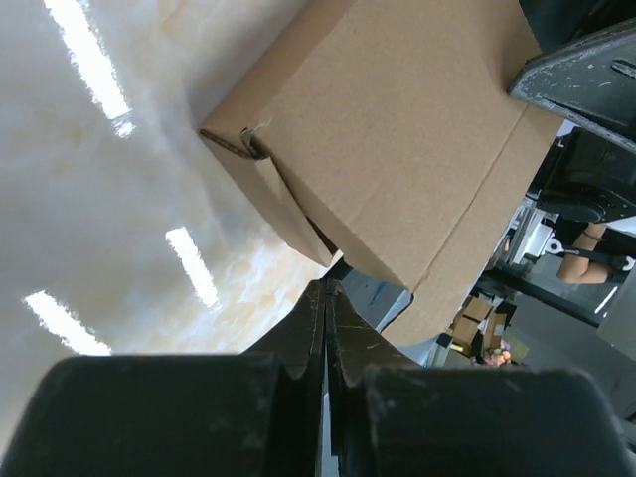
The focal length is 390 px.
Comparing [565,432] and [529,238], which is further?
[529,238]

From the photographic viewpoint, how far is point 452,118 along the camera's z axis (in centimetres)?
14.2

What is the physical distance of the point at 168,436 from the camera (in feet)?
0.10

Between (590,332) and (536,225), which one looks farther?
(590,332)

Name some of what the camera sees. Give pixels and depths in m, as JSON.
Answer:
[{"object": "paper box", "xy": [397, 130], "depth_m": 0.128}]

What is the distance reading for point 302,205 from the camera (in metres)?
0.13

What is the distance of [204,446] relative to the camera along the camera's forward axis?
0.03 metres

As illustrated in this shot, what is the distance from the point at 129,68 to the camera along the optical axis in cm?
9.6

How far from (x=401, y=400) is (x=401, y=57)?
0.396ft

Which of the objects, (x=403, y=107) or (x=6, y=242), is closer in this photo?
(x=6, y=242)

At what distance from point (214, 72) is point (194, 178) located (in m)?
0.03

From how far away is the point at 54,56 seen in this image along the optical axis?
0.269 feet

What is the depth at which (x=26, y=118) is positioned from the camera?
0.08 meters

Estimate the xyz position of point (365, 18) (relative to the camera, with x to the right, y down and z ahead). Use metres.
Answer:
(0.013, -0.068, 0.118)

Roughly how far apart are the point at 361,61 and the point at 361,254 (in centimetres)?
6.3

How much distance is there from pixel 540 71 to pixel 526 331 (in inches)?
184.09

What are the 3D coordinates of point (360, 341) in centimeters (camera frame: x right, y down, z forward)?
(0.8, 2.3, 8.7)

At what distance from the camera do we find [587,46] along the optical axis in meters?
0.14
